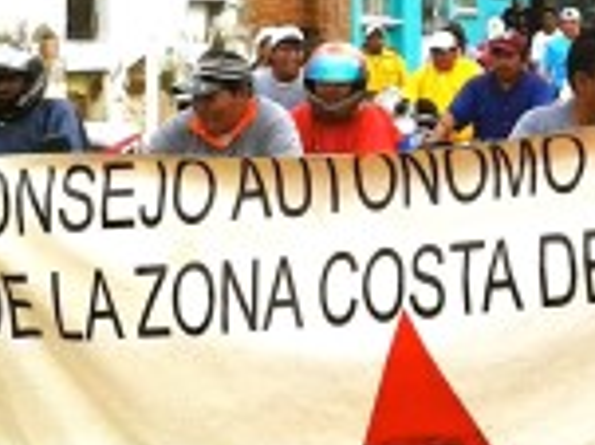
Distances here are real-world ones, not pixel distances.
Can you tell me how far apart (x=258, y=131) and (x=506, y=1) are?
28345mm

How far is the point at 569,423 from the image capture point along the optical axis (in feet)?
15.1

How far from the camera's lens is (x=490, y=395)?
4.64m

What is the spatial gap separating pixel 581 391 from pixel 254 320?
68 centimetres

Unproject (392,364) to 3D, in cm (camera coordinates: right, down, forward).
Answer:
(18, 27, 472)

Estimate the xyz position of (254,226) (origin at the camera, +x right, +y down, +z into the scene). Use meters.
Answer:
(-0.08, 0.01, 4.93)

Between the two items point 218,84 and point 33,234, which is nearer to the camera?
point 33,234

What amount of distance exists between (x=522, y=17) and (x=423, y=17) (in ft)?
19.1

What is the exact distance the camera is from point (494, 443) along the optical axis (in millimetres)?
4642

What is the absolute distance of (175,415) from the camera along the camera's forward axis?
492 centimetres

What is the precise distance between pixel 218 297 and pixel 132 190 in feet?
0.99

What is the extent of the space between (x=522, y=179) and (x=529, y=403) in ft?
1.44

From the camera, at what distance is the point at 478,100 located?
11.1 meters

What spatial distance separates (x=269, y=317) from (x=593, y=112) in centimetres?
274

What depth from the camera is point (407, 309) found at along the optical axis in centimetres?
474

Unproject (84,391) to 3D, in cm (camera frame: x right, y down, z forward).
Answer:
(-42, 34, 501)

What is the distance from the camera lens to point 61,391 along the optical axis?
502cm

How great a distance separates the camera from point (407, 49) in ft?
97.3

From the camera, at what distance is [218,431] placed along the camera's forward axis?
4874 mm

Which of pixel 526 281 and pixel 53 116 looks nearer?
pixel 526 281
